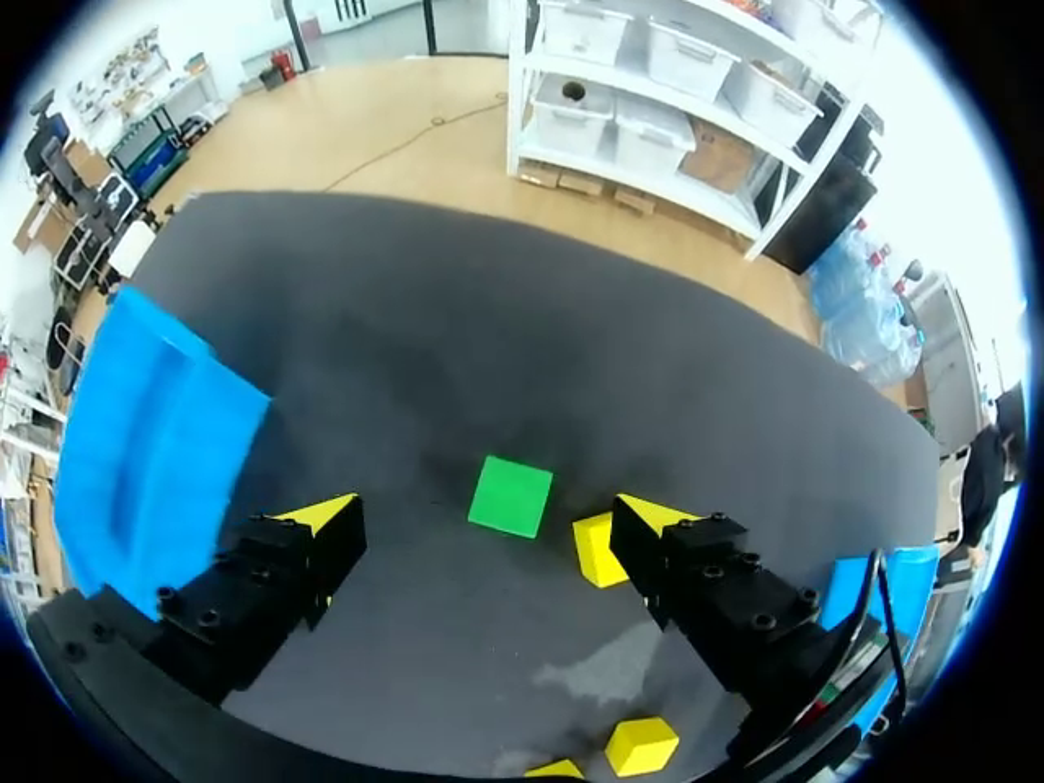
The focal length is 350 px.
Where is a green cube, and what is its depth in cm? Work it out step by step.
Pixel: (513, 490)
Edges: (477, 487), (543, 506)
Size in the image = √((543 − 477)² + (506 − 487)²) = 69 px
True size ≈ 2.9 cm
Distance = focal length × true size ÷ size in the image = 350 × 2.9 ÷ 69 = 14.7 cm
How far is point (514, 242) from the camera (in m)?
0.217
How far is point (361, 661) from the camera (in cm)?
12.8
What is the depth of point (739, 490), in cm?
16.2
